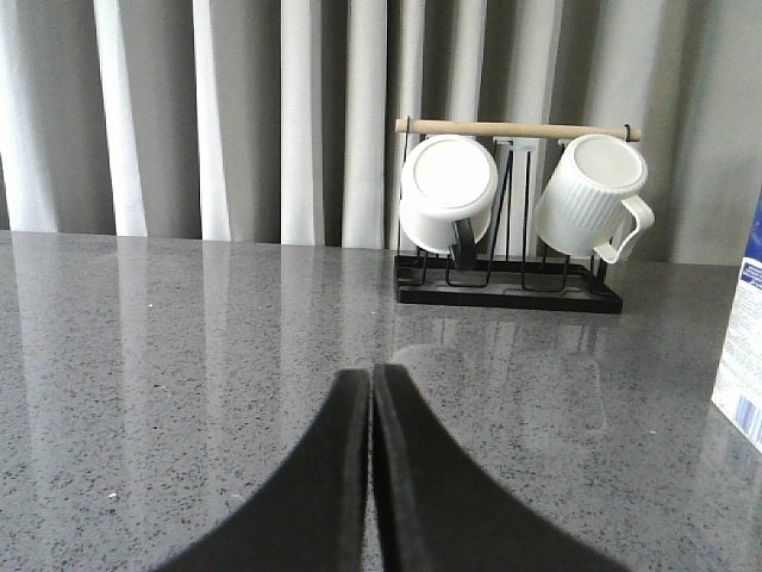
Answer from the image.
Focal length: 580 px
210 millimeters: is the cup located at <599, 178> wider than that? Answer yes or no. no
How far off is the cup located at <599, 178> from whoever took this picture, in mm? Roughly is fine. roughly 516 millimeters
